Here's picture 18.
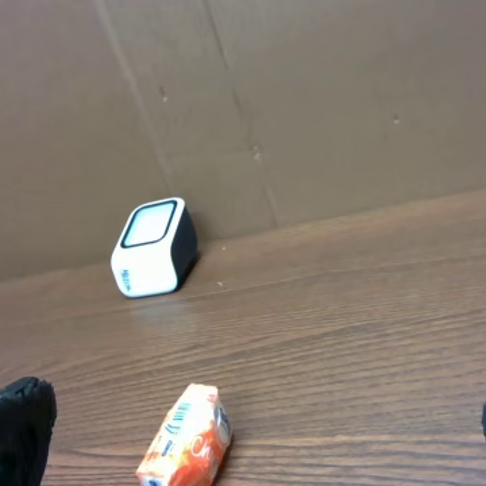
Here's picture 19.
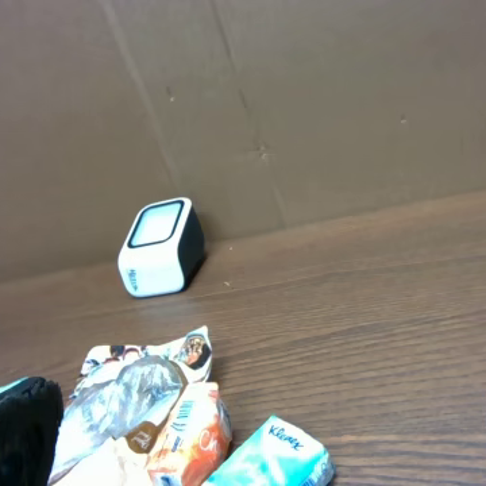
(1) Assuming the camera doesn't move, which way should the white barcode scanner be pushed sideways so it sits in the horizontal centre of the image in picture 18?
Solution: right
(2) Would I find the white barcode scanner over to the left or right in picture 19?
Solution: left
